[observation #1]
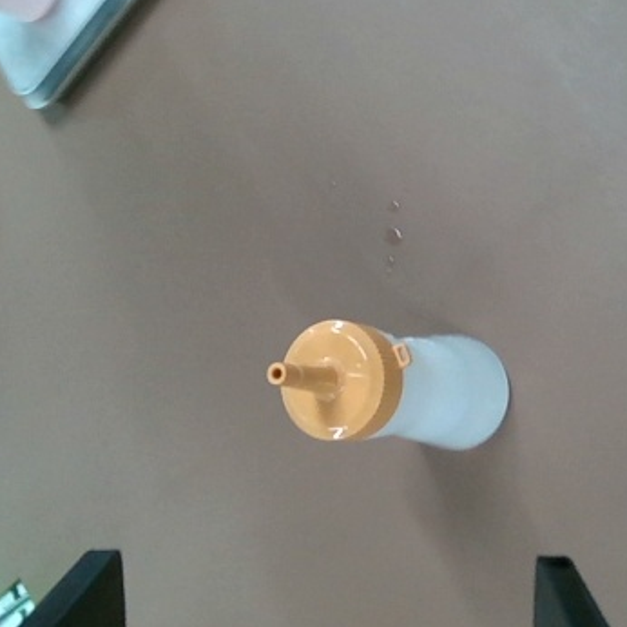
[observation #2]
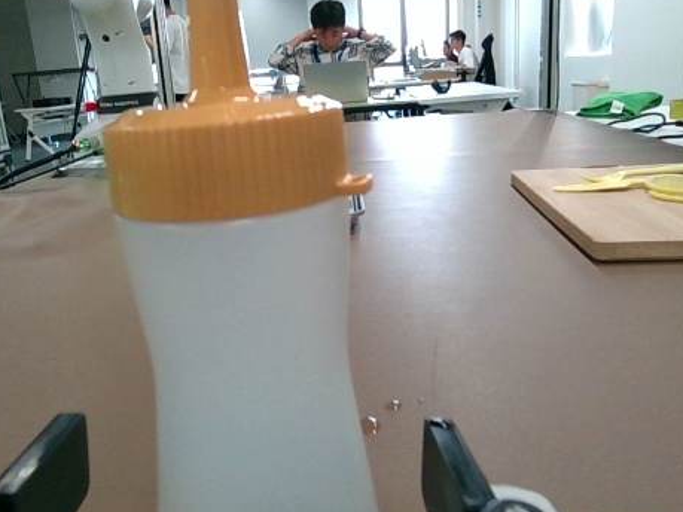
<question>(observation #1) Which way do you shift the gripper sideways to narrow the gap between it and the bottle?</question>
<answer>right</answer>
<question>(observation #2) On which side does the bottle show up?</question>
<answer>left</answer>
